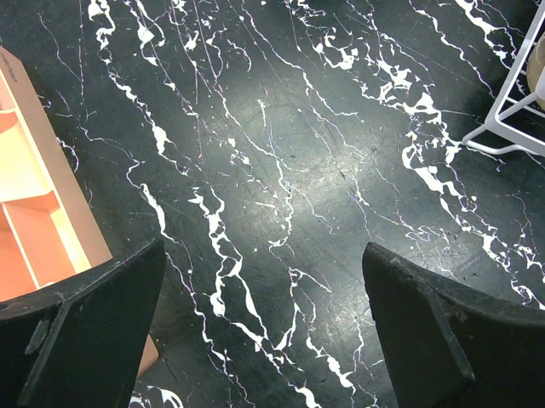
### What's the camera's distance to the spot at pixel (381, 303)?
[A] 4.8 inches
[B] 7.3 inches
A

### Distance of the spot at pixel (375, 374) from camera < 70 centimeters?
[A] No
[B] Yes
B

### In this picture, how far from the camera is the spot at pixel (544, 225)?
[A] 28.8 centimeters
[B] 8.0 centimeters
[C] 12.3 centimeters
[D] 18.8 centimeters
A

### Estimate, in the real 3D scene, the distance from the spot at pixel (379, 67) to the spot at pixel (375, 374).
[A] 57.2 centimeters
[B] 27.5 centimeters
B

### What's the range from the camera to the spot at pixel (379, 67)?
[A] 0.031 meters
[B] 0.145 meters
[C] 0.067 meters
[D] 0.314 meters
D

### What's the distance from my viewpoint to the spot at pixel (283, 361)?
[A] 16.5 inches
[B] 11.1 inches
B

